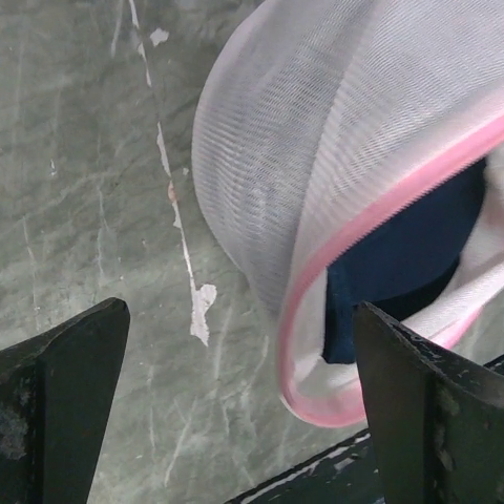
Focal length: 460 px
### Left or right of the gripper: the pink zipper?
right

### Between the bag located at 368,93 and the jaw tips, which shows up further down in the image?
the jaw tips

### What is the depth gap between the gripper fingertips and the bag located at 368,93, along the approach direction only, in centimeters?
about 4.1 cm

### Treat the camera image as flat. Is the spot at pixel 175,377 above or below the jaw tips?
below

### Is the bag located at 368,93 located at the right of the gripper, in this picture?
yes

